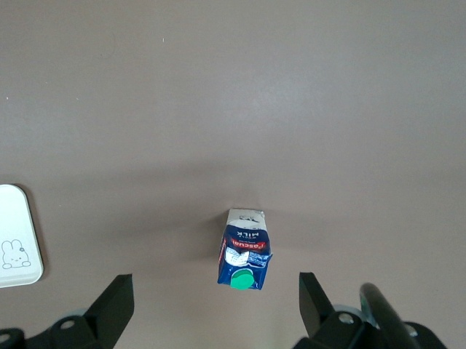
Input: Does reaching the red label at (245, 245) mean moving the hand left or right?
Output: right
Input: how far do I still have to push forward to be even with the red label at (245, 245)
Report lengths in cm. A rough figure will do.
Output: 25
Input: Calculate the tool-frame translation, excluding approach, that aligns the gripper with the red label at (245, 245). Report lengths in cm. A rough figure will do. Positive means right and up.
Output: 3, -8
